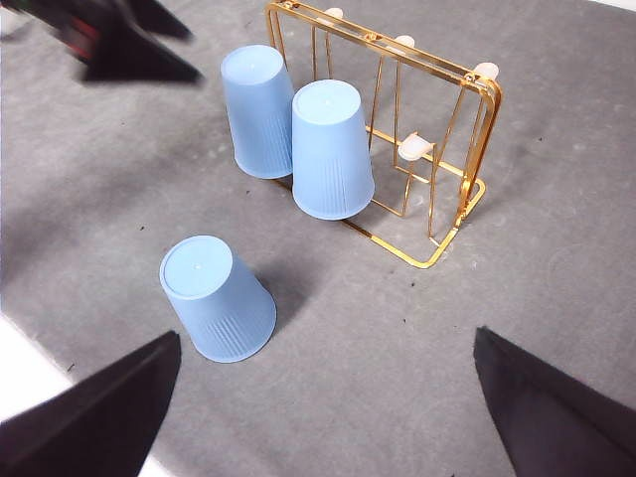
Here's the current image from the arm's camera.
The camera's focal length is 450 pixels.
Along the approach axis only, how far from the fingertips to the desk cup? In centimeters, please. Roughly is fine. Return JSON. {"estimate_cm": 19}
You're trying to reach the desk cup. Move left or right? Return JSON. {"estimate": "left"}
